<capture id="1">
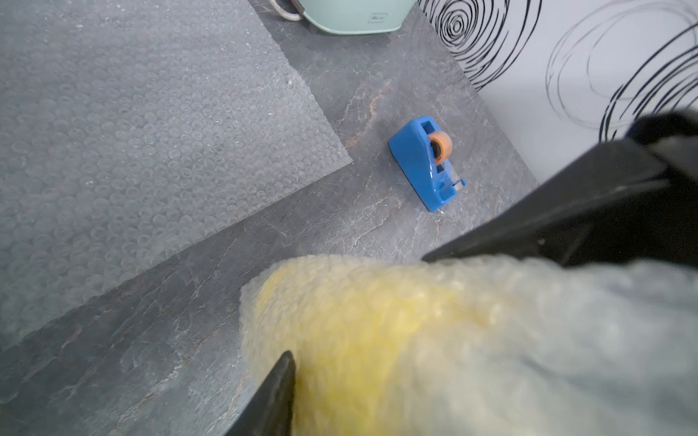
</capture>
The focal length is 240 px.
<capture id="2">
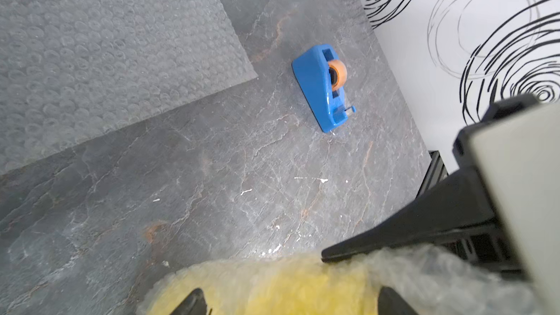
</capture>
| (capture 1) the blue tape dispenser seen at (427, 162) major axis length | 11.5cm |
